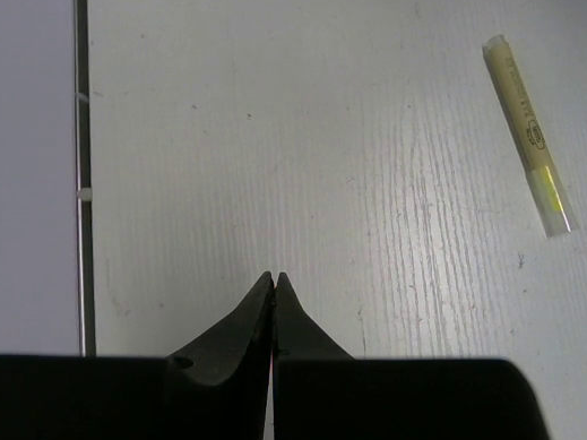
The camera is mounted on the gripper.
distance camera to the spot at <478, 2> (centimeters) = 27.0
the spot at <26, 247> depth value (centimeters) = 26.9
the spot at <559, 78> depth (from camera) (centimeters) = 25.8
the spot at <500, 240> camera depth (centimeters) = 24.7
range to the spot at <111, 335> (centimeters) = 25.7
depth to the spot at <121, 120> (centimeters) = 27.8
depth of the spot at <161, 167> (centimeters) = 27.1
